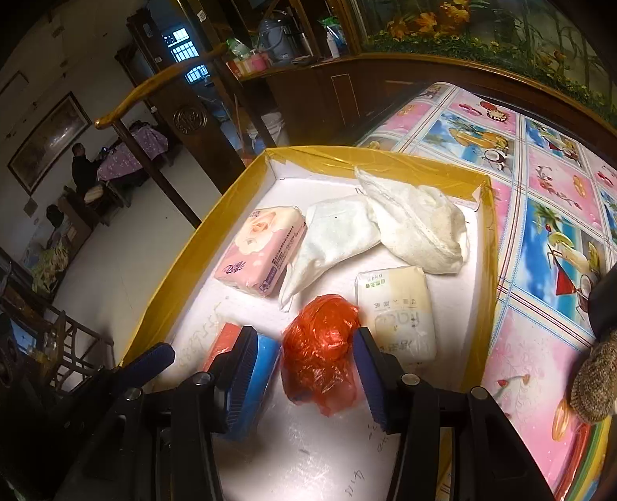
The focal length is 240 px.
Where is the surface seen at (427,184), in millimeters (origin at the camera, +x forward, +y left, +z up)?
(197, -108, 62)

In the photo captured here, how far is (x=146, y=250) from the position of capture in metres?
1.791

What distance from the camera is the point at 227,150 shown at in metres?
0.695

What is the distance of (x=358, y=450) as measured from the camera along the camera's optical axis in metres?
0.108

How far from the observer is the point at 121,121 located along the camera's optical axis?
45.1 centimetres

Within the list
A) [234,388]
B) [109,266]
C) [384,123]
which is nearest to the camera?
[234,388]

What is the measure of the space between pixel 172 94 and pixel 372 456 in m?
0.845

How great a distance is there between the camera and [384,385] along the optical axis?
0.072 meters

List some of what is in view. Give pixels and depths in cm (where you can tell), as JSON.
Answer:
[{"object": "cream tissue pack", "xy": [398, 311], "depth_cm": 13.6}, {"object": "pink tissue pack", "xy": [260, 251], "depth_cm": 17.9}, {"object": "crumpled red plastic bag", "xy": [319, 351], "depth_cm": 12.2}, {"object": "colourful patterned cover", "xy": [544, 201]}, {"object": "sponges", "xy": [264, 363], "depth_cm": 14.4}]

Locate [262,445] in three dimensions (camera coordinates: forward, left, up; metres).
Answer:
(0.122, 0.031, -0.132)

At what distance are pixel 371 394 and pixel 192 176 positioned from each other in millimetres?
2758

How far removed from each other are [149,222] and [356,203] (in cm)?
256.6

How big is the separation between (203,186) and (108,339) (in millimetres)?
1614

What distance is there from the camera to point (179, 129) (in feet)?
1.910

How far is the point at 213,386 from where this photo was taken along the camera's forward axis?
0.071 meters

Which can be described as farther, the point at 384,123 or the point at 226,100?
the point at 226,100

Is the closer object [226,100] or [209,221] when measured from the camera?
[209,221]

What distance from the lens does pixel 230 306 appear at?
19.6 centimetres
